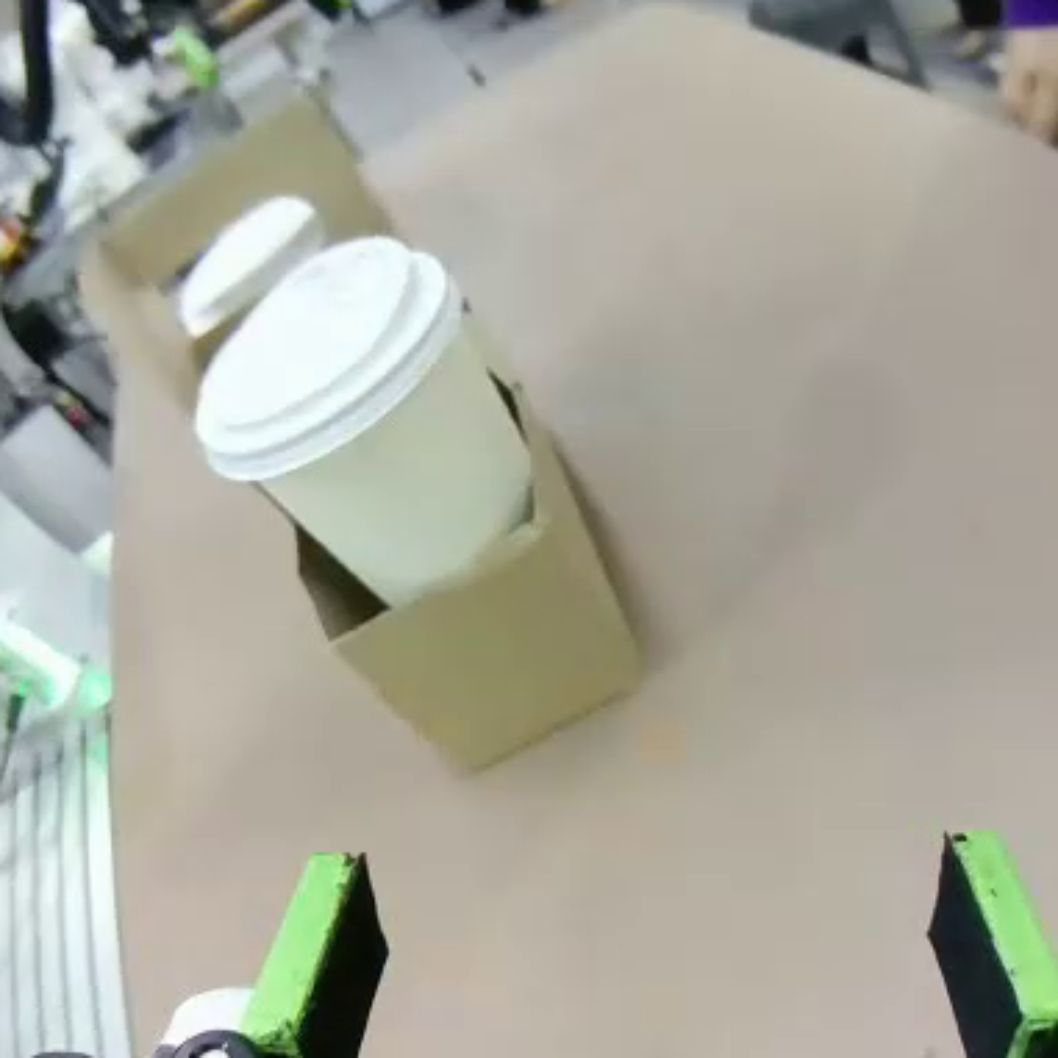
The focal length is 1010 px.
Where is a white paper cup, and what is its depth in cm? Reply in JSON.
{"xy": [354, 404], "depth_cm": 26.1}
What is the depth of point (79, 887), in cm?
65.7
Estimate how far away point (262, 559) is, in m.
0.533
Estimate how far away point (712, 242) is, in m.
0.540
